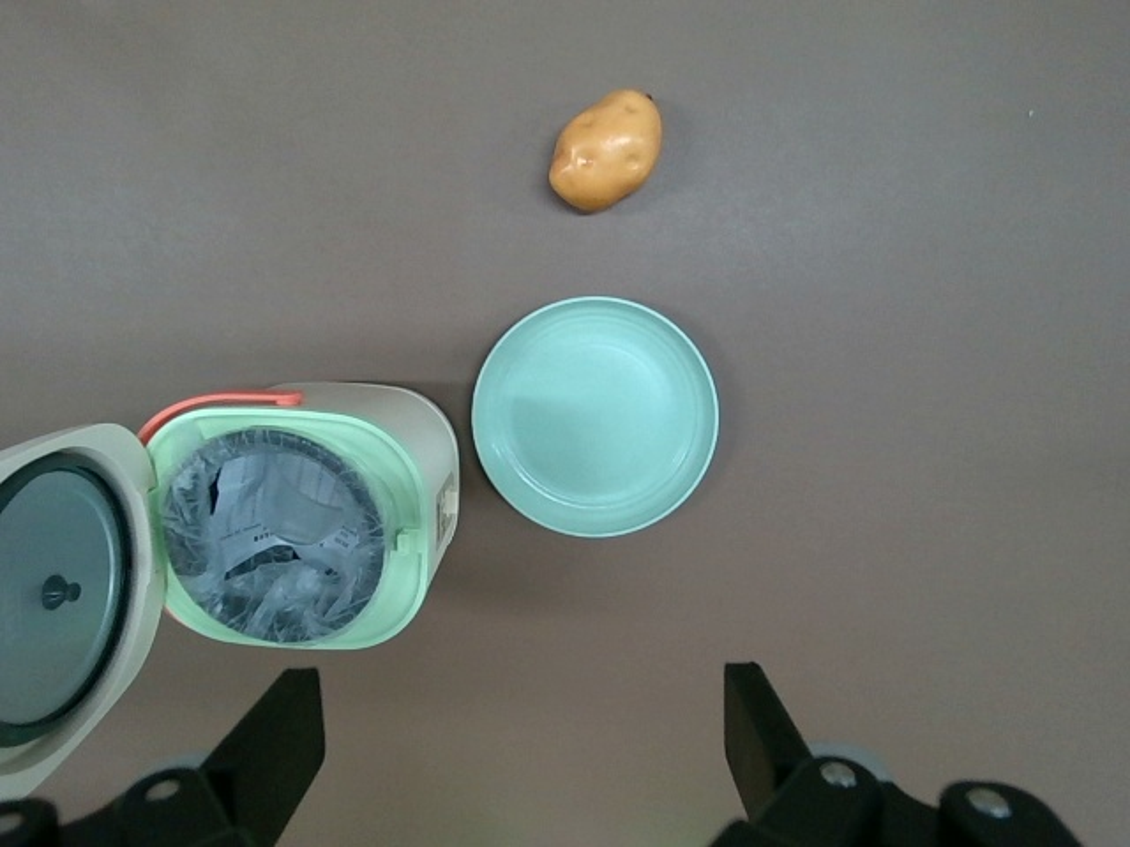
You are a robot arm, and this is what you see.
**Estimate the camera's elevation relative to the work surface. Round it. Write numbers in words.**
Fifty-seven centimetres

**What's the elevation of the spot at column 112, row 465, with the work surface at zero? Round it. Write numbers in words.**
Twenty centimetres

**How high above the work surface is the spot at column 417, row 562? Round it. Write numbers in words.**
Seventeen centimetres

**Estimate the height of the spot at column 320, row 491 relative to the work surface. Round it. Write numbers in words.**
Eighteen centimetres

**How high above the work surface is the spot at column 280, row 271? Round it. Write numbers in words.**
Zero centimetres

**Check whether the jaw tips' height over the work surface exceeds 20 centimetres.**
Yes

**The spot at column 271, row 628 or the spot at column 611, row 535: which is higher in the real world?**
The spot at column 271, row 628

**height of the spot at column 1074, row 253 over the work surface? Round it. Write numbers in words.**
Zero centimetres

